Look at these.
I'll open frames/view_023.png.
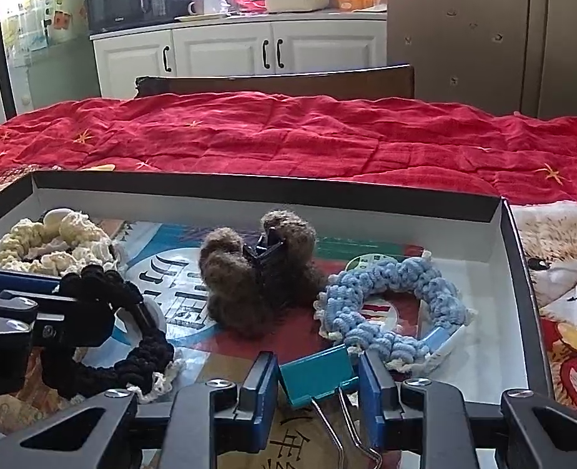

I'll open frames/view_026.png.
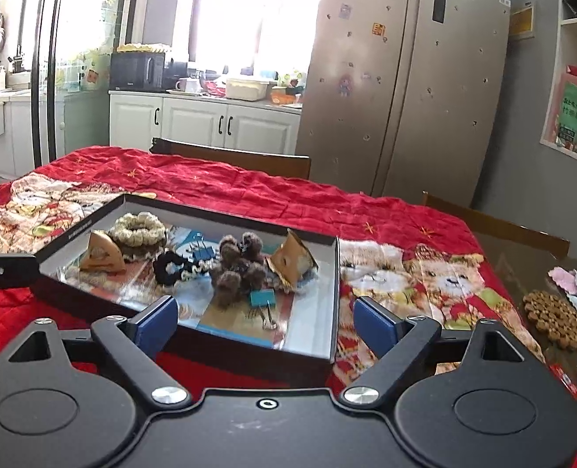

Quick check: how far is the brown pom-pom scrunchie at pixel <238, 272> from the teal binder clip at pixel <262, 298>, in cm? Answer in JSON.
{"answer_cm": 3.8}
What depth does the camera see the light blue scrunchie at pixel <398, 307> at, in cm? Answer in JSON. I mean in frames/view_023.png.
{"answer_cm": 20.4}
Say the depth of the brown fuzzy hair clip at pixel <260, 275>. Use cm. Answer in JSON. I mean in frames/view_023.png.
{"answer_cm": 18.2}
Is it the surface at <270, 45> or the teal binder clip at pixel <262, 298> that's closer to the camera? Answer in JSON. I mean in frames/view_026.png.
{"answer": "teal binder clip at pixel <262, 298>"}
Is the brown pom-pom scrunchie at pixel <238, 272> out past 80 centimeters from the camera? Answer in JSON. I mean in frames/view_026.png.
{"answer": false}
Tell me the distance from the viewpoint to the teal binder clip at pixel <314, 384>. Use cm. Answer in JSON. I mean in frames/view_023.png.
{"answer_cm": 14.9}
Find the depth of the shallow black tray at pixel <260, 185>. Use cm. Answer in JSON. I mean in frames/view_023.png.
{"answer_cm": 26.1}
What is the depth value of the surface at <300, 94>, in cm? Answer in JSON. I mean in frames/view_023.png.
{"answer_cm": 70.3}
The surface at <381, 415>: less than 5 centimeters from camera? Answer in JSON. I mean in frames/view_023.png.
{"answer": false}
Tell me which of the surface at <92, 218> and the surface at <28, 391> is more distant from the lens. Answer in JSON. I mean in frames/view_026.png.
{"answer": "surface at <92, 218>"}
